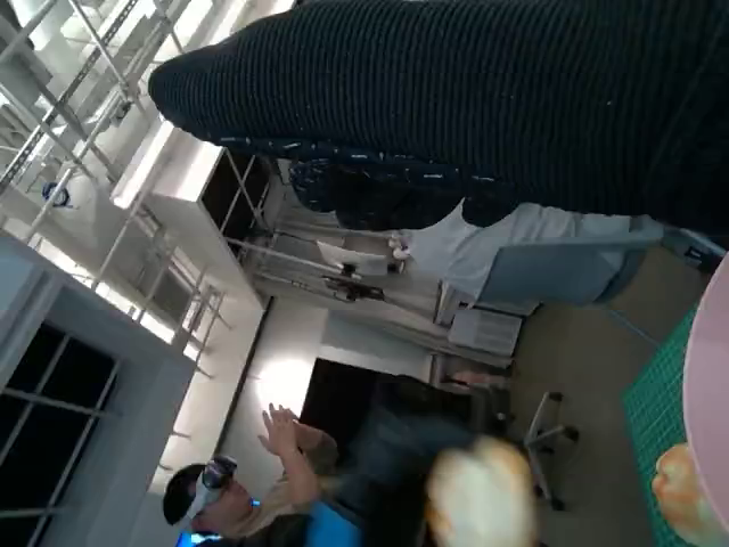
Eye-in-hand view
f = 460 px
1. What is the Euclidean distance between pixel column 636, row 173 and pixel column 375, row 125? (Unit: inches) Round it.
2
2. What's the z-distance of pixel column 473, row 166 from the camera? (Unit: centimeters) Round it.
8
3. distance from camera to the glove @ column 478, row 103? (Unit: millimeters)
79
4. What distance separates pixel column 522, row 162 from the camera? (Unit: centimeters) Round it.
8
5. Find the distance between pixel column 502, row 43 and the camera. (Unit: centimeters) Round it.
8
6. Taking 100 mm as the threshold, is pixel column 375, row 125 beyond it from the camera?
No.
